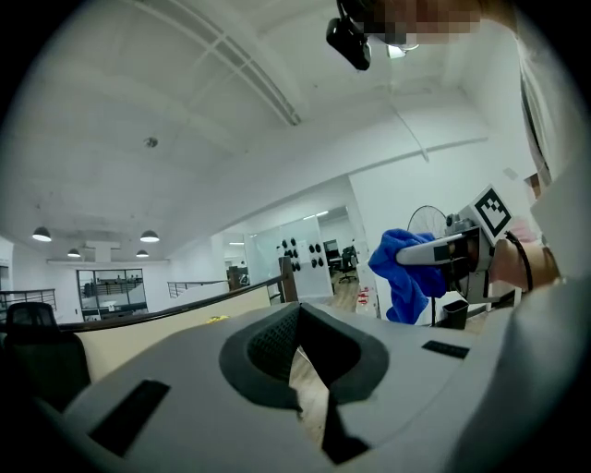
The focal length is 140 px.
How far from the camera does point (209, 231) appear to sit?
3.00m

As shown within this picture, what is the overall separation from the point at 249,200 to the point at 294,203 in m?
1.88

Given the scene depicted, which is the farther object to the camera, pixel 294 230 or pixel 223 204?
pixel 294 230

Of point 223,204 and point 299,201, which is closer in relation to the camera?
point 223,204

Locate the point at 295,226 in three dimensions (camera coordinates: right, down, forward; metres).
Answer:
(-0.031, -0.241, 4.193)

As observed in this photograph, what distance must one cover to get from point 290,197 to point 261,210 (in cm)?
60.7

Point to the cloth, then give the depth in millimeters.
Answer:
(404, 272), 160 millimeters

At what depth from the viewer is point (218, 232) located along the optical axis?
3156mm

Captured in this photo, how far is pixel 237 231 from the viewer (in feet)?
14.52

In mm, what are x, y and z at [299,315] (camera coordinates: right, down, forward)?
(2, 62, 98)

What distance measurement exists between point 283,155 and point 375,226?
1790 millimetres

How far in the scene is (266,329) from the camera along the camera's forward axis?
0.07 metres

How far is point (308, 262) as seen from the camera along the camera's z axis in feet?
12.84

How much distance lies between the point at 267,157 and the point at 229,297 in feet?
7.45

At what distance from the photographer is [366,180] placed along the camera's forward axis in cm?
159.1

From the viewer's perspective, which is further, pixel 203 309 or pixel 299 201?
pixel 299 201

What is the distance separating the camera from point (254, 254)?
4.71 meters

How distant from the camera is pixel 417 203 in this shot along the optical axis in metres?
1.30
